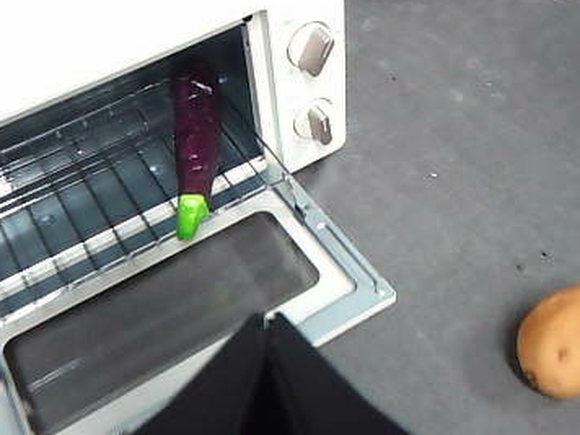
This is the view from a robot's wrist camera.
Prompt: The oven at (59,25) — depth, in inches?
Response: 19.4

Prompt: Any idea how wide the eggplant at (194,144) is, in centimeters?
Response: 3.2

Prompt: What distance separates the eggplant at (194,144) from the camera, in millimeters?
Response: 539

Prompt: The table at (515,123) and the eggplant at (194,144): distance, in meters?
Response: 0.314

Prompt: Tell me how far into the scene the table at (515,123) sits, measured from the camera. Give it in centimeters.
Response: 67.8

